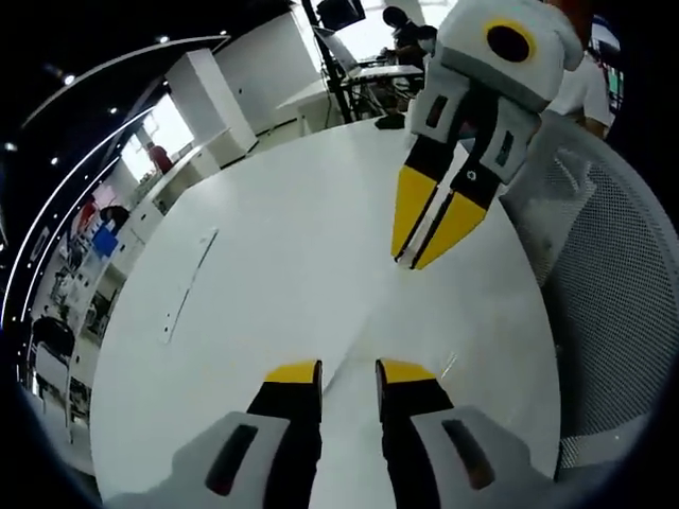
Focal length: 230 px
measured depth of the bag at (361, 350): 223 millimeters
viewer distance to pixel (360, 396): 192 millimeters
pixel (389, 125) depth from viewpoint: 543 millimeters
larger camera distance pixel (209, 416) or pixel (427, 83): pixel (209, 416)
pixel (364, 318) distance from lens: 245 millimeters
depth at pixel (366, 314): 248 millimeters
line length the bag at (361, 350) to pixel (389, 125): 572 millimeters
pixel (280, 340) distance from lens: 258 millimeters
